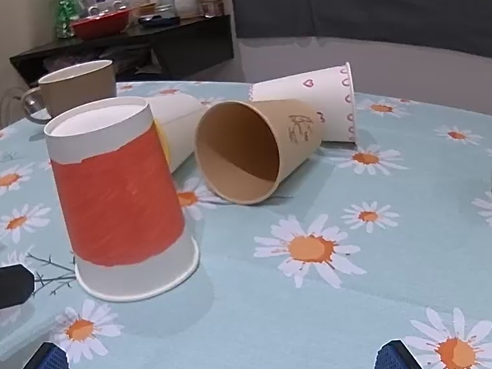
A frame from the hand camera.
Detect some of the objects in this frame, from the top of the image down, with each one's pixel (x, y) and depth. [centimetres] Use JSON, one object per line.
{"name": "red bowl", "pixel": [108, 24], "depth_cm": 95.8}
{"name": "brown paper cup", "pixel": [66, 89], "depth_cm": 43.6}
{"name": "yellow and white paper cup", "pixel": [177, 116], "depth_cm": 29.1}
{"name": "brown paper cup", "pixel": [244, 151], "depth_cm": 30.3}
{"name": "red and white paper cup", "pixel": [130, 240], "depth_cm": 19.3}

